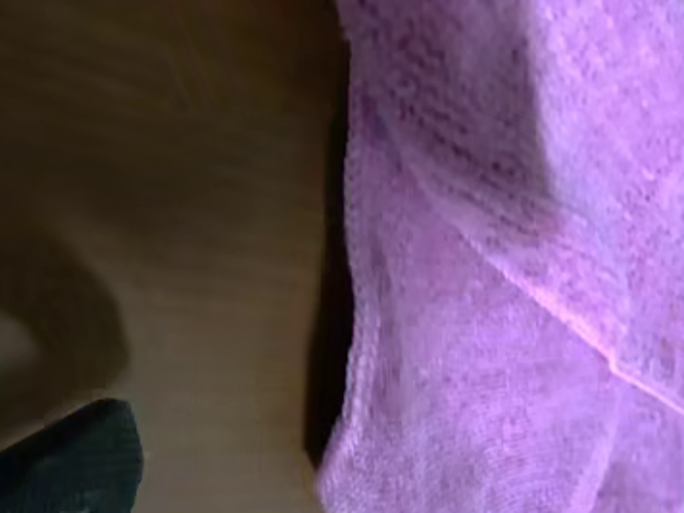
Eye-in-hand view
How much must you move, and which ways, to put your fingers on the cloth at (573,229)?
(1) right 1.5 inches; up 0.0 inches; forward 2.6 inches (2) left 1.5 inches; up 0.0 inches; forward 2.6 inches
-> (1)
